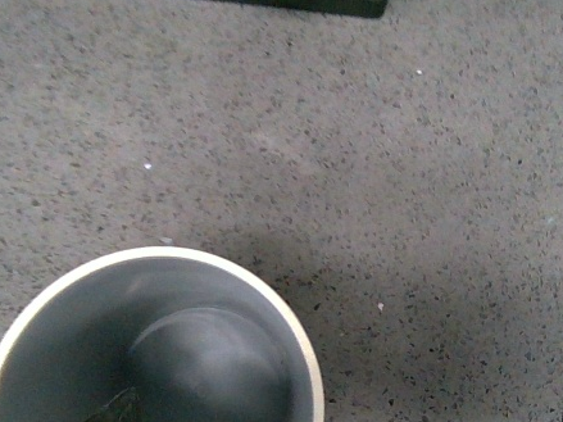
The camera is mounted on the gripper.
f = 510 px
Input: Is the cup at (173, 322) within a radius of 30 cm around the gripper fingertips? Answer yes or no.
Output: Yes
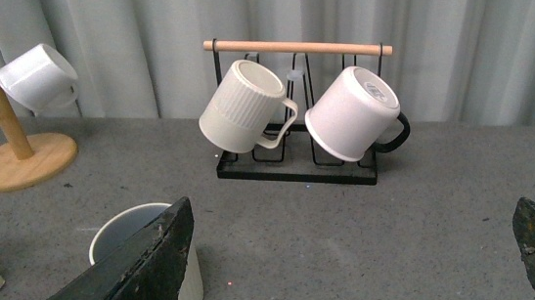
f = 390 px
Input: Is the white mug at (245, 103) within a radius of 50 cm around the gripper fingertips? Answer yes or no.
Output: Yes
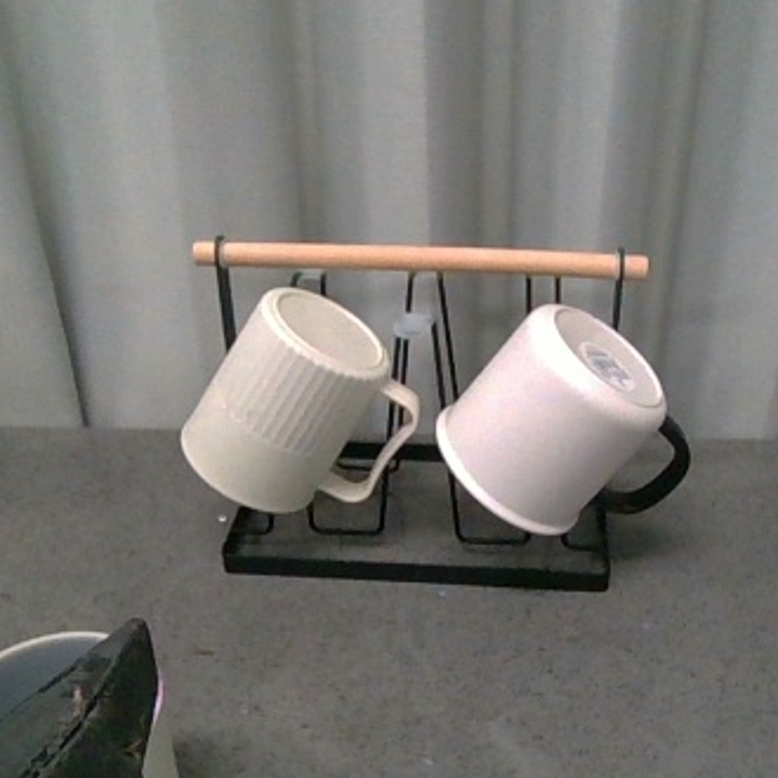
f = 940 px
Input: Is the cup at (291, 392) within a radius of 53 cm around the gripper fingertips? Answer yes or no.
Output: Yes
